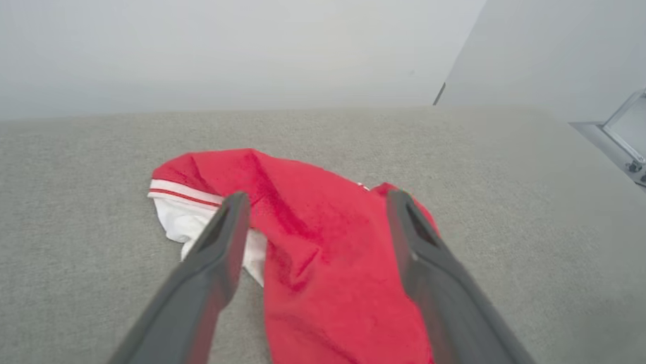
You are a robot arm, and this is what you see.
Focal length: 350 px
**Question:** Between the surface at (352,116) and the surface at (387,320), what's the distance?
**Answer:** 27.3 cm

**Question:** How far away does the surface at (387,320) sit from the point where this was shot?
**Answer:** 22.6 cm

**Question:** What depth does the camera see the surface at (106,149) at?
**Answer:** 34.2 cm

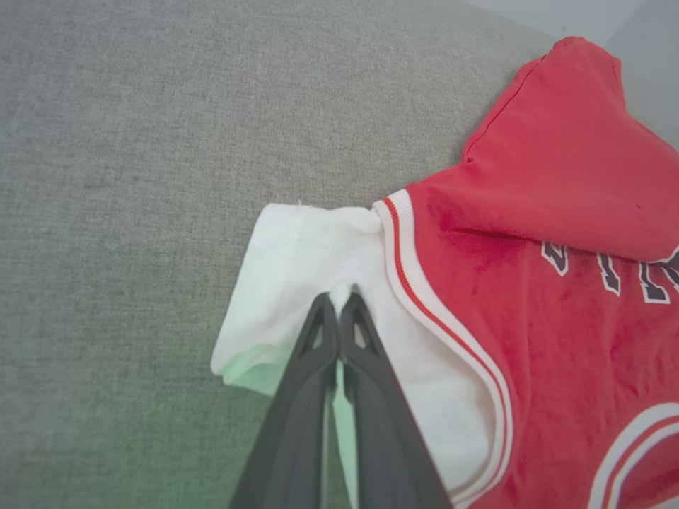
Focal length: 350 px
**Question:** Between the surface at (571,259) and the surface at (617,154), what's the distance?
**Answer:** 8.7 cm

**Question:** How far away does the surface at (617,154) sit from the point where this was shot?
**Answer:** 19.3 cm

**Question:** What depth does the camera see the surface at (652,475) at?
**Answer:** 13.9 cm

